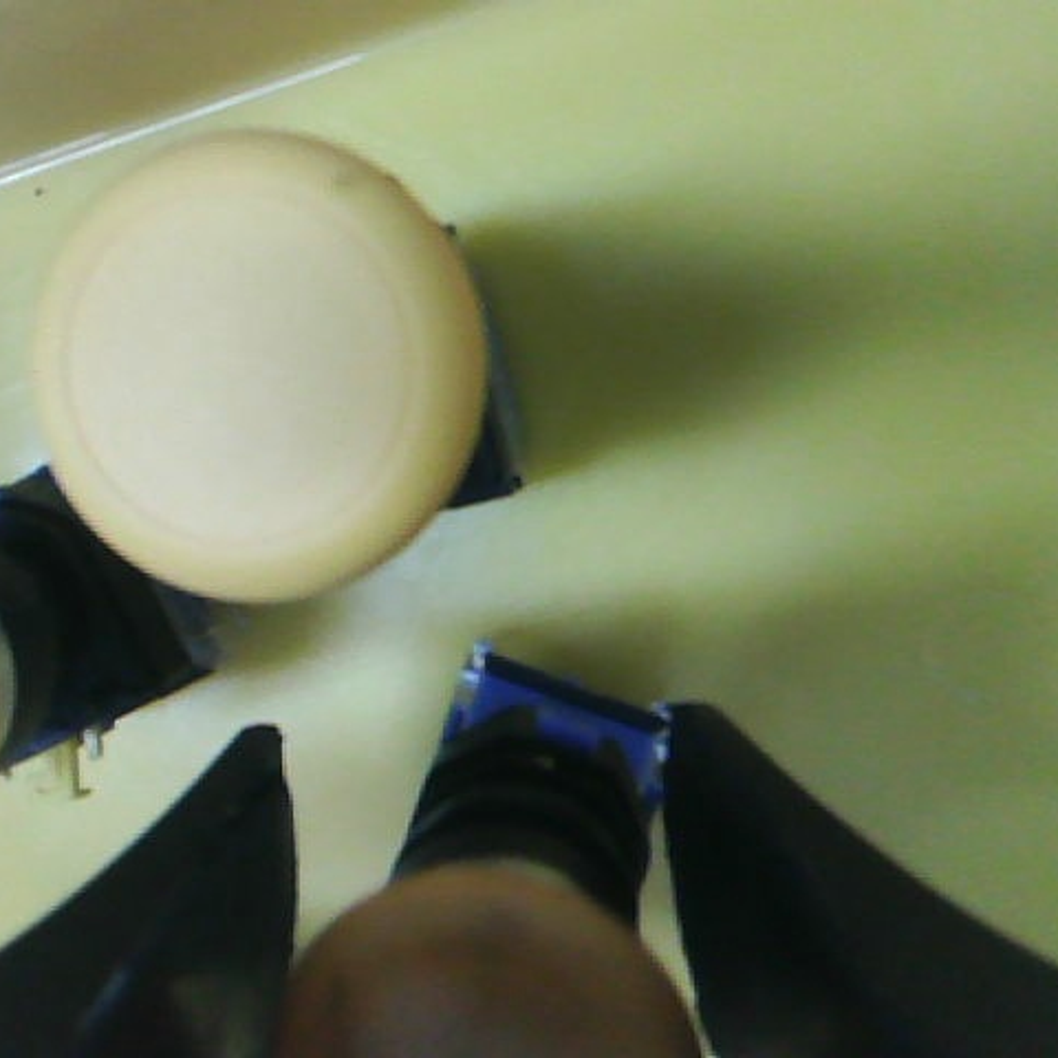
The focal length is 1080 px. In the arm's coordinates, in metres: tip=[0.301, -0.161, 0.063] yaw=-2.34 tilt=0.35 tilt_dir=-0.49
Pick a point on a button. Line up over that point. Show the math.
Button: pixel (497, 959)
Where the gripper would land: (495, 801)
Offset right in the picture ~ 0.004 m
Offset up in the picture ~ 0.000 m
Picture right, in the arm's axes = (cos(yaw), sin(yaw)) = (cos(-2.34), sin(-2.34)) = (-0.696, -0.718)
Picture up, in the arm's axes = (-sin(yaw), cos(yaw)) = (0.718, -0.696)
Move = offset right * picture right + offset up * picture up = 0.004 * (-0.696, -0.718) + 0.000 * (0.718, -0.696) = (-0.003, -0.003) m
New position = tip + move = (0.301, -0.161) + (-0.003, -0.003) = (0.298, -0.164) m
Distance to move = sqrt((-0.003)**2 + (-0.003)**2) = 0.004 m
Lined up to begin with (within 0.02 m)? 0.004 < 0.02, so yes
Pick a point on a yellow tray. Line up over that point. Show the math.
Yellow tray: pixel (871, 331)
Where the gripper would land: (495, 801)
Offset right in the picture ~ 0.052 m
Offset up in the picture ~ 0.054 m
Picture right, in the arm's axes = (cos(yaw), sin(yaw)) = (cos(-2.34), sin(-2.34)) = (-0.696, -0.718)
Picture up, in the arm's axes = (-sin(yaw), cos(yaw)) = (0.718, -0.696)
Move = offset right * picture right + offset up * picture up = 0.052 * (-0.696, -0.718) + 0.054 * (0.718, -0.696) = (0.003, -0.075) m
New position = tip + move = (0.301, -0.161) + (0.003, -0.075) = (0.304, -0.236) m
Distance to move = sqrt(0.003**2 + (-0.075)**2) = 0.075 m
Lined up to begin with (within 0.02 m)? 0.075 >= 0.02, so no
